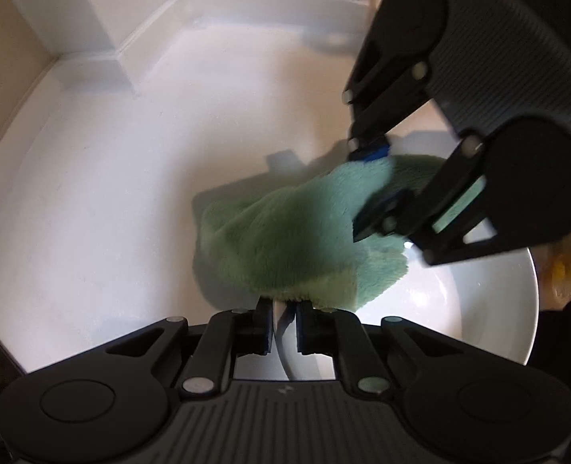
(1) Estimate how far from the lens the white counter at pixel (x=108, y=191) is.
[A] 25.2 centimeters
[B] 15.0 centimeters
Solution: A
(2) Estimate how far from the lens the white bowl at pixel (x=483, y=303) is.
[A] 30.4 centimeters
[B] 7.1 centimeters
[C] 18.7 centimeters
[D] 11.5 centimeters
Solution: C
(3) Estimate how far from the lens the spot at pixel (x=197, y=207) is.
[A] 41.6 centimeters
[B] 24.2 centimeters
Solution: B
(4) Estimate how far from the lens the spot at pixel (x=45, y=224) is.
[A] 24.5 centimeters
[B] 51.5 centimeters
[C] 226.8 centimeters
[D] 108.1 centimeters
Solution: A
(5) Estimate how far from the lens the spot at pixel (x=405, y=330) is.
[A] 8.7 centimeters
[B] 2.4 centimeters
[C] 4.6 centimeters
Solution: A
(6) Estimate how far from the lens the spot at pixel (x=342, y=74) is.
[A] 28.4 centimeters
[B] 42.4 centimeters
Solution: A
